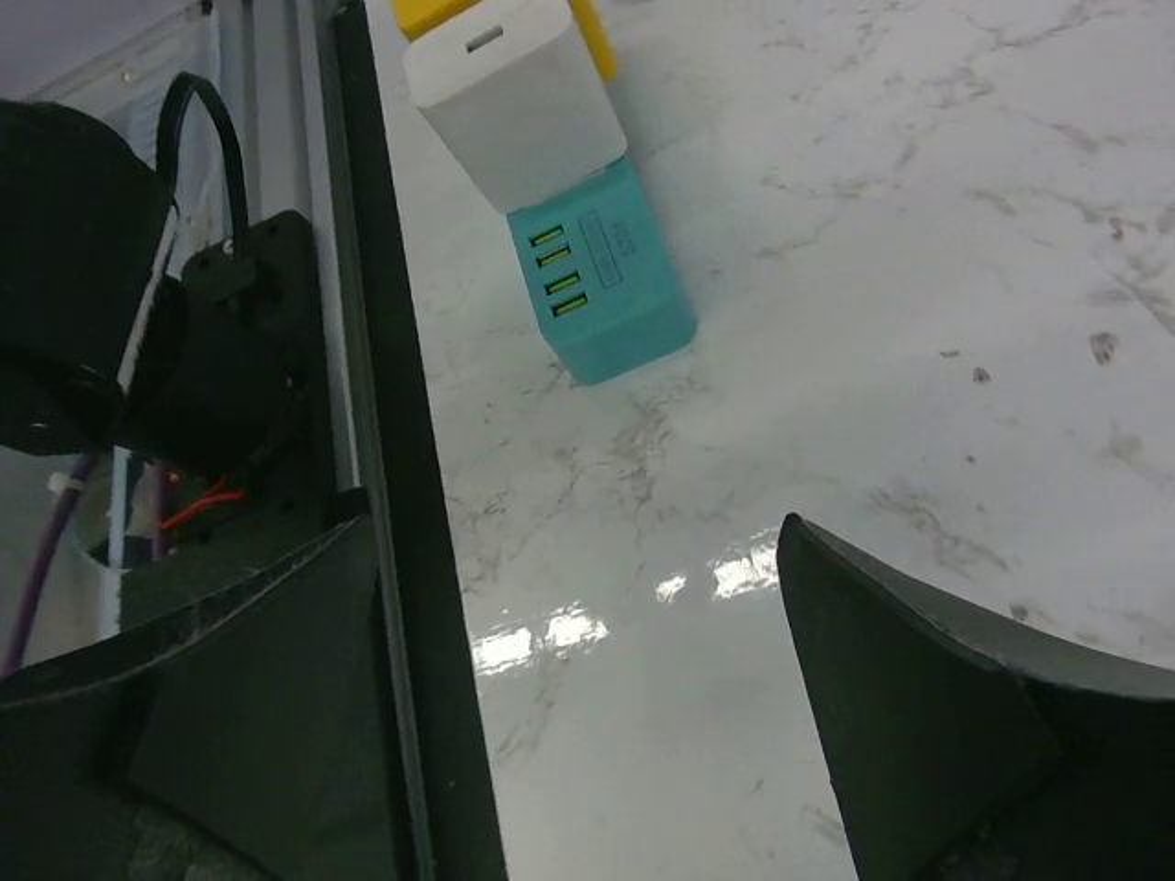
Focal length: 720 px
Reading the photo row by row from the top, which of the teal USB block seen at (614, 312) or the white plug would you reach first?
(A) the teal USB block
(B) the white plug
B
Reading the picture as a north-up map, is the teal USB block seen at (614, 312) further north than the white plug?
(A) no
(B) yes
A
